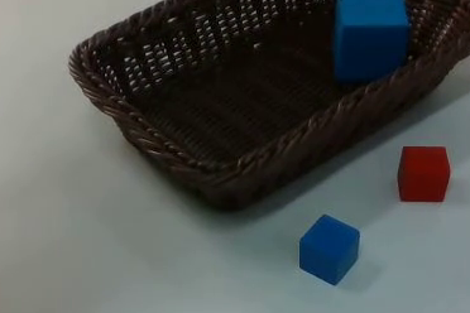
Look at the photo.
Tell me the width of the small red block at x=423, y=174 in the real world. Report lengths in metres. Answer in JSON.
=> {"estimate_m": 0.034}
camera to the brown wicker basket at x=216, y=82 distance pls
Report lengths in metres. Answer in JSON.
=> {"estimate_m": 0.635}
